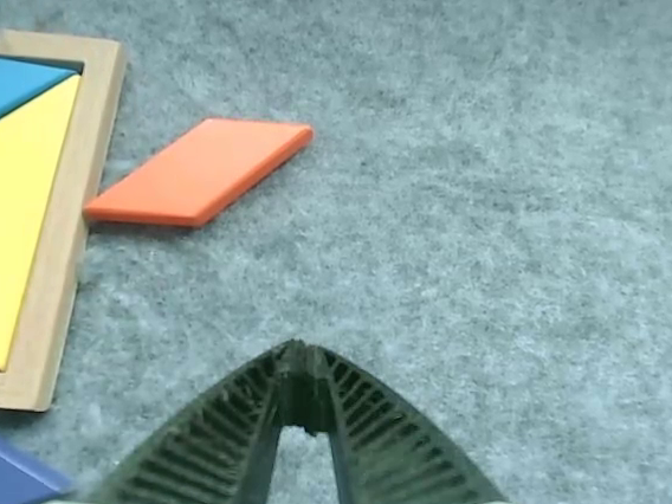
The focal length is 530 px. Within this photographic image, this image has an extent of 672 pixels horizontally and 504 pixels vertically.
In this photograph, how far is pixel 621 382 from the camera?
0.162m

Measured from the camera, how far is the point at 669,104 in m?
0.194

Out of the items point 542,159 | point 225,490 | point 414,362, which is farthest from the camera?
point 542,159

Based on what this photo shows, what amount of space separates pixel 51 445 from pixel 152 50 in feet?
0.438

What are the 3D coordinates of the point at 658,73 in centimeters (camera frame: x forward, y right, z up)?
(19.7, 11.9, 6.6)

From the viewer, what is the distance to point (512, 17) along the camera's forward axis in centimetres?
20.2

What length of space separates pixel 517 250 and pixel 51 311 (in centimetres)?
14.4

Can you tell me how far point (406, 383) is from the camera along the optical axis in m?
0.160

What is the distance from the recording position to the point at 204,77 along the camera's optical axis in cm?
18.9

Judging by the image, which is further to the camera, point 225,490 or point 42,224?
point 42,224

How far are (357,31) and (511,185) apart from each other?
80 mm

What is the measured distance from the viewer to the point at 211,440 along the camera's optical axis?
9.2 cm

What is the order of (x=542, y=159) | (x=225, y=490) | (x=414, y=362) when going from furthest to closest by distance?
1. (x=542, y=159)
2. (x=414, y=362)
3. (x=225, y=490)

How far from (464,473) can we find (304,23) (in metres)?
0.167

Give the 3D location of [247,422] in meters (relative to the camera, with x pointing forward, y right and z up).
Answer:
(0.097, -0.016, -0.031)

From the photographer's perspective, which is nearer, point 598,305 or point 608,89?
point 598,305

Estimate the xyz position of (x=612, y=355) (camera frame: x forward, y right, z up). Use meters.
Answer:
(0.164, 0.085, -0.032)

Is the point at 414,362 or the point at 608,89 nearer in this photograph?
the point at 414,362

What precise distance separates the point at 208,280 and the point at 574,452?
4.75 inches

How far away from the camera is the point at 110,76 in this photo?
17.8cm

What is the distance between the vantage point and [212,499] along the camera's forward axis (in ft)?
0.261

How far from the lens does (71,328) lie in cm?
16.2

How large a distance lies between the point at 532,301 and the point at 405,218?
0.158 feet
